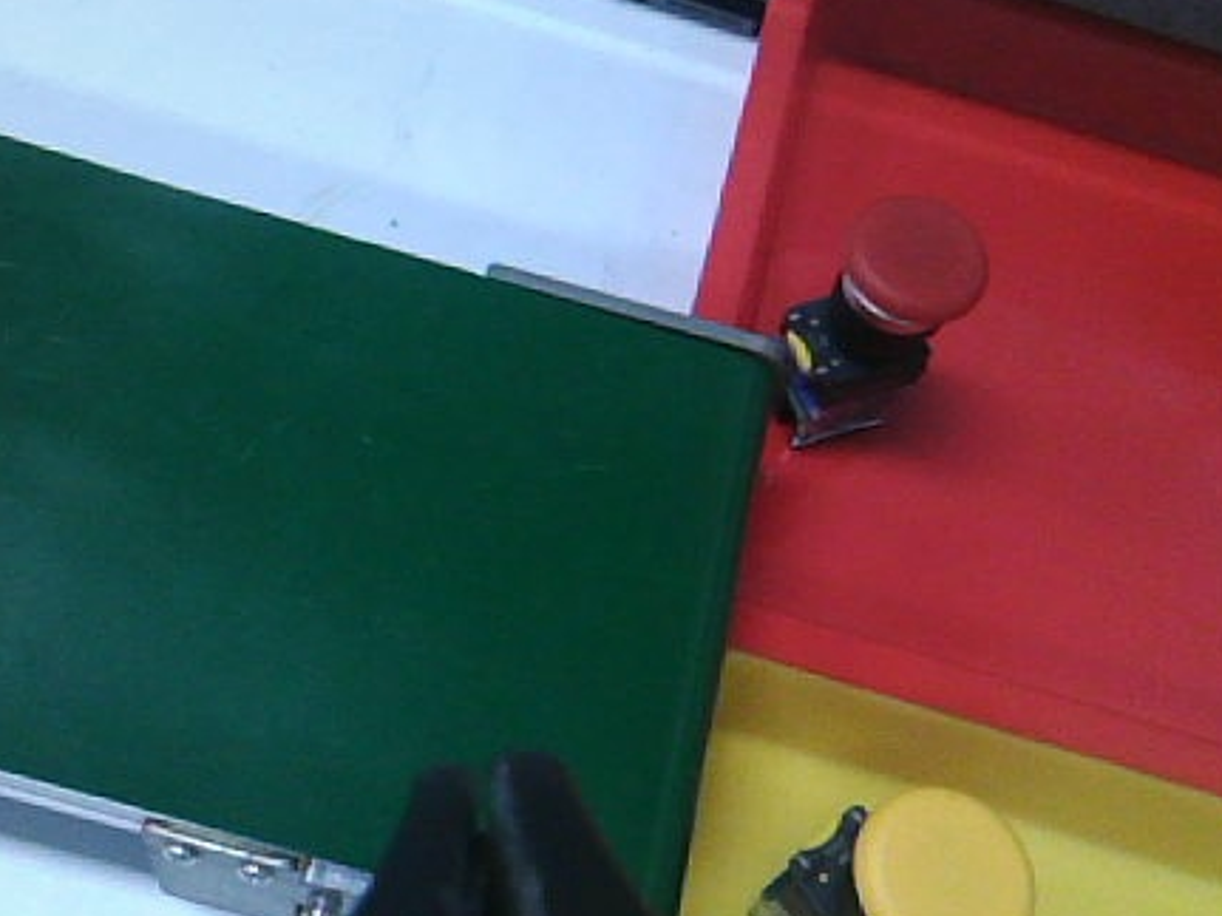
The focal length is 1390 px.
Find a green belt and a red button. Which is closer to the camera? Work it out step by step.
Green belt: pixel (92, 469), depth ≈ 31.3 cm
Red button: pixel (888, 302), depth ≈ 35.3 cm
Comparison: 31.3 < 35.3
Answer: green belt
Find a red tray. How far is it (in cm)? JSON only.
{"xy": [1175, 440], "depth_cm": 43.3}
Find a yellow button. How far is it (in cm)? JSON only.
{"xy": [917, 894], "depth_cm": 28.7}
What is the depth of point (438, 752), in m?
0.296
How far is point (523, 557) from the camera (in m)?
0.317
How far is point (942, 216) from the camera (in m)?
0.362
